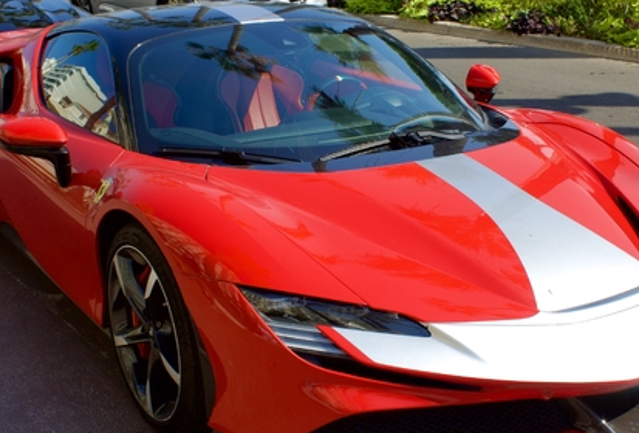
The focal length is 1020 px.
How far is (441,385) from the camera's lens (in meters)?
2.64

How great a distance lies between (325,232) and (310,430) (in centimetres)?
63

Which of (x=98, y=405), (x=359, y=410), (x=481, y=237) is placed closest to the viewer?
(x=359, y=410)

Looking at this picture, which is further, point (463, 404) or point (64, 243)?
point (64, 243)

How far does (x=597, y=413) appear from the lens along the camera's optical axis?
9.14 feet

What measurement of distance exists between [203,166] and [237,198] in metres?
0.33

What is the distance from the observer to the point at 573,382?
2636 mm

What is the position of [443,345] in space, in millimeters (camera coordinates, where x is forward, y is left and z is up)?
(2669, -327, -341)

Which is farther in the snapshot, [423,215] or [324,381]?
[423,215]

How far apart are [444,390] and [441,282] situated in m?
0.36

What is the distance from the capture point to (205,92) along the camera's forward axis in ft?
12.8

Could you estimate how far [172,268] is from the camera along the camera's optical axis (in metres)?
3.14

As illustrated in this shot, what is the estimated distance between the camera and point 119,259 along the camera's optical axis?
3.53 meters

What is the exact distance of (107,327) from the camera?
377cm

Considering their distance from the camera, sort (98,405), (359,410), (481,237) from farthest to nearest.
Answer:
1. (98,405)
2. (481,237)
3. (359,410)

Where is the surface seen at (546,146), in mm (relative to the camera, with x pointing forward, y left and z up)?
(3974, -892, 276)

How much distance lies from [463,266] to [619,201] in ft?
2.92

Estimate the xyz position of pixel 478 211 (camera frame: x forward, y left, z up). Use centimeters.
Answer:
(327, -51, 2)

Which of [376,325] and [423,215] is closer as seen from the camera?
[376,325]

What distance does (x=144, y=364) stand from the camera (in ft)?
11.6

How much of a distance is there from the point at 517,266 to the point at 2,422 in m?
1.93

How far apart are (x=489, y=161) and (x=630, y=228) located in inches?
22.7

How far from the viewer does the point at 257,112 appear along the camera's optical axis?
12.6 feet
